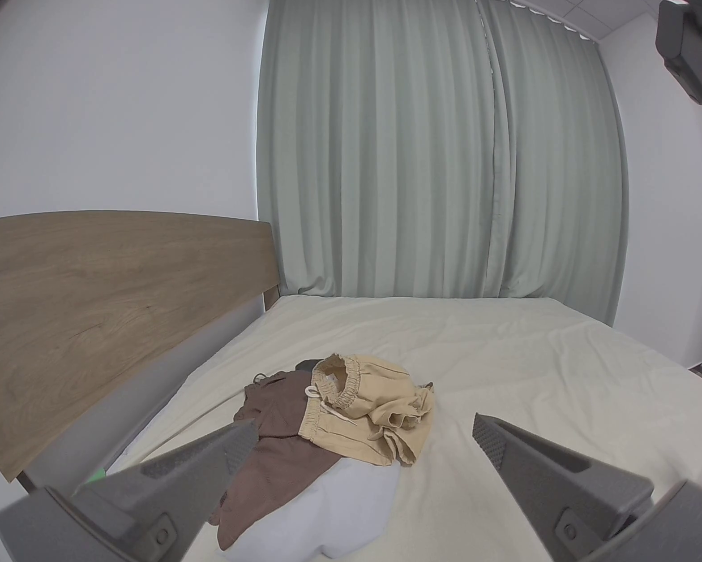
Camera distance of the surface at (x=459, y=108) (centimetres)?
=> 122.9 centimetres
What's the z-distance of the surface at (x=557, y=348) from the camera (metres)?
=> 0.679 metres
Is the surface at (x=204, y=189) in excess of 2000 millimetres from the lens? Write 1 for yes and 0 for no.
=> 0
